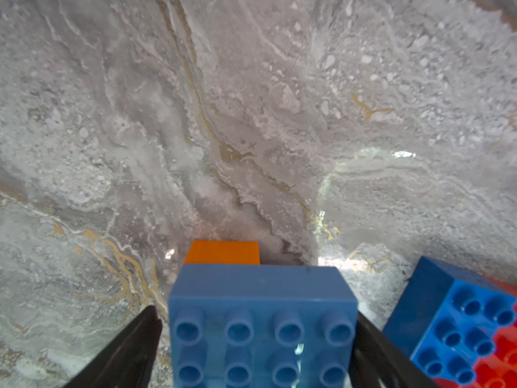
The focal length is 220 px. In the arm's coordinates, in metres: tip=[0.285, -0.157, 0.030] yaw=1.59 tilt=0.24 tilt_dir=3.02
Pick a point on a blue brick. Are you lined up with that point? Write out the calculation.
Blue brick: at (262, 303)
Spot straight below the gripper: (250, 313)
Gap right in the picture ≈ 0.003 m
Gap up in the picture ≈ 0.018 m
Picture right, in the arm's axes = (cos(yaw), sin(yaw)) = (cos(1.59), sin(1.59)) = (-0.019, 1.000)
Picture up, in the arm's axes = (-sin(yaw), cos(yaw)) = (-1.000, -0.019)
Move = gap right × picture right + gap up × picture up = 0.003 × (-0.019, 1.000) + 0.018 × (-1.000, -0.019) = (-0.018, 0.003) m
Goal = tip + move = (0.285, -0.157) + (-0.018, 0.003) = (0.267, -0.154) m
Distance to move = √((-0.018)² + 0.003²) = 0.018 m
Lined up (within 0.02 m)? 0.018 < 0.02, so yes
